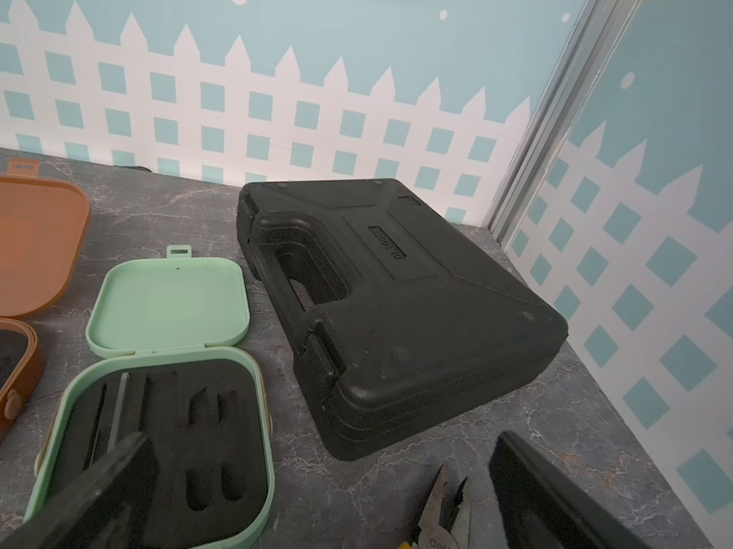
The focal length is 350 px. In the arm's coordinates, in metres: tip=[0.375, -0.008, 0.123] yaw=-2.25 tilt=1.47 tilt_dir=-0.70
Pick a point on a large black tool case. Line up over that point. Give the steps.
Large black tool case: at (420, 331)
Where the gripper would land: below the picture
Gap right in the picture ≈ 0.067 m
Gap up in the picture ≈ 0.108 m
Picture right, in the arm's axes = (cos(yaw), sin(yaw)) = (cos(-2.25), sin(-2.25)) = (-0.628, -0.778)
Picture up, in the arm's axes = (-sin(yaw), cos(yaw)) = (0.778, -0.628)
Move = gap right × picture right + gap up × picture up = 0.067 × (-0.628, -0.778) + 0.108 × (0.778, -0.628) = (0.042, -0.120) m
Target = tip + move = (0.375, -0.008) + (0.042, -0.120) = (0.417, -0.128) m
Distance to move = √(0.042² + (-0.120)²) = 0.127 m
Lined up to begin with (within 0.02 m)? 0.127 ≥ 0.02, so no
